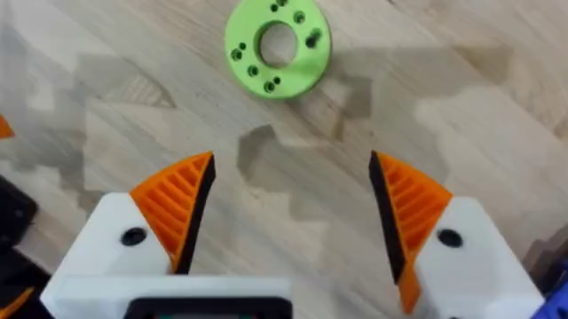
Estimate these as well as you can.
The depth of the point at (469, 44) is 27.3 cm.
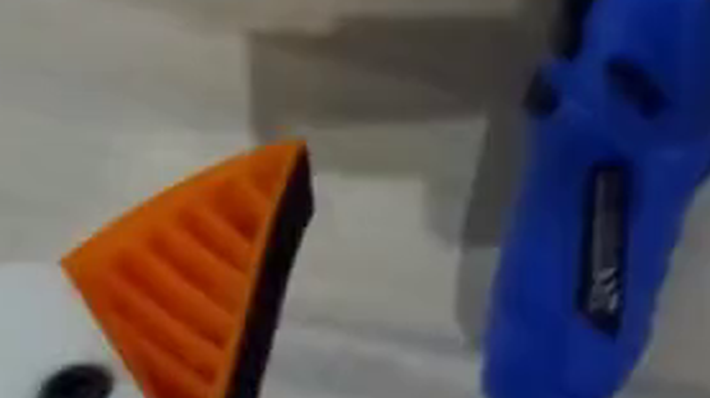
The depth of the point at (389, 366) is 31.0 cm.
